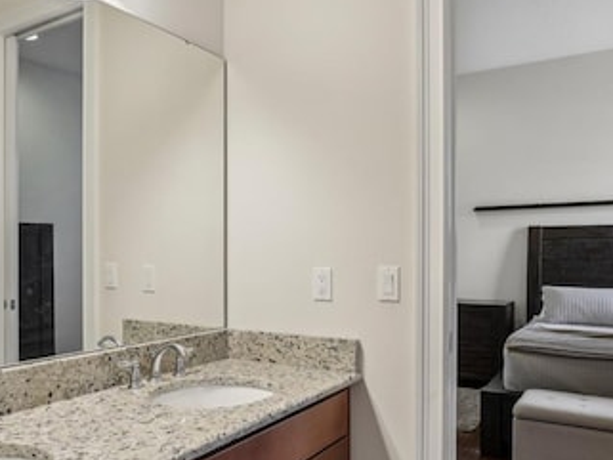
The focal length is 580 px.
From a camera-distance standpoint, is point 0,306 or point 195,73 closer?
point 0,306

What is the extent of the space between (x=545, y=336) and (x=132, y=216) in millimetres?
2760

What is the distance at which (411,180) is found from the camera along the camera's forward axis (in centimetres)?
189

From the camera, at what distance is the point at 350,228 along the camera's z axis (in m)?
1.98

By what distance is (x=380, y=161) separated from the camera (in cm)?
194

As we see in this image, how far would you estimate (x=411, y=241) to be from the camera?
188 cm

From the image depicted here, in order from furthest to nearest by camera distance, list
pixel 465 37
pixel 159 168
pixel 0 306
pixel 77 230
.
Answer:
pixel 465 37
pixel 159 168
pixel 77 230
pixel 0 306

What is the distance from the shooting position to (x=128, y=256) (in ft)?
6.17

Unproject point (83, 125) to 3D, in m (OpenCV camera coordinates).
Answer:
(-0.69, -0.32, 1.74)

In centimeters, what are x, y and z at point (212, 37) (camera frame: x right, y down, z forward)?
(-36, -72, 220)

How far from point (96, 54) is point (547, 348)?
112 inches

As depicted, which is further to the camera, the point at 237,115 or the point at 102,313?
the point at 237,115

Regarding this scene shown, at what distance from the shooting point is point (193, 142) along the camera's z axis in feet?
7.02

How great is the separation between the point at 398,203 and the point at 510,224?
3.93 metres

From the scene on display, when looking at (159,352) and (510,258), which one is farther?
(510,258)

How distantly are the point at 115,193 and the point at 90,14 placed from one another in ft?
1.79

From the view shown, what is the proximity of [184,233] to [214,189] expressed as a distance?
0.22 metres

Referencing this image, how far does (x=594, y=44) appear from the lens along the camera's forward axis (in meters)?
5.11

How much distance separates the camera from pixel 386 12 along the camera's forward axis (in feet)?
6.43

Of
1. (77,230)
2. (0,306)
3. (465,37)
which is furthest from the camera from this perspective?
(465,37)

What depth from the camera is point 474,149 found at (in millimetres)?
5733

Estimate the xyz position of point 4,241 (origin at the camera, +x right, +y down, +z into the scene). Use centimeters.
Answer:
(-80, 3, 145)

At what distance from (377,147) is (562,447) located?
186 cm
